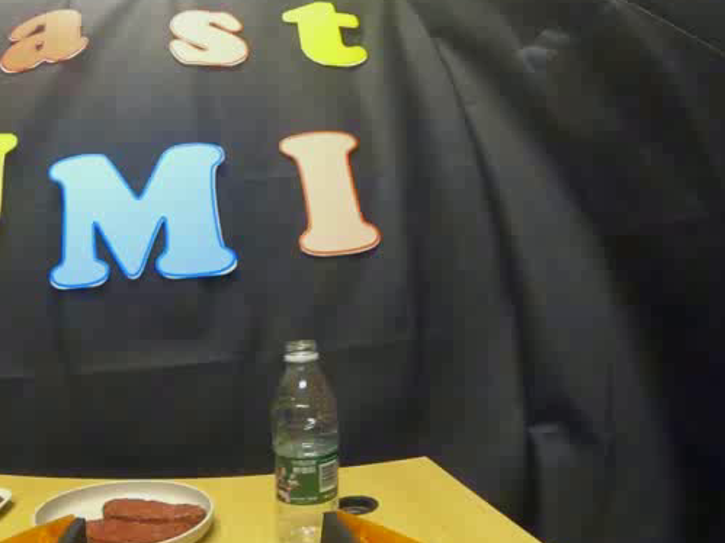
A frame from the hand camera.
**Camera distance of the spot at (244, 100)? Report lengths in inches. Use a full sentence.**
From where the picture was taken, the spot at (244, 100) is about 36.3 in away.

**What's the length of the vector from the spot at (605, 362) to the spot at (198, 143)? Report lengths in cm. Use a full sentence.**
The segment joining the spot at (605, 362) and the spot at (198, 143) has a length of 89.0 cm.

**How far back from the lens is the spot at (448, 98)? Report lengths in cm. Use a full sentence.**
The z-distance from the camera to the spot at (448, 98) is 97.9 cm.

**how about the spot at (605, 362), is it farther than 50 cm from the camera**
yes

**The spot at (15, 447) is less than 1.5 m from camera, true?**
yes

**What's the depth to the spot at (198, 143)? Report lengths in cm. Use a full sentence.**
Relative to the camera, the spot at (198, 143) sits at a depth of 86.7 cm.

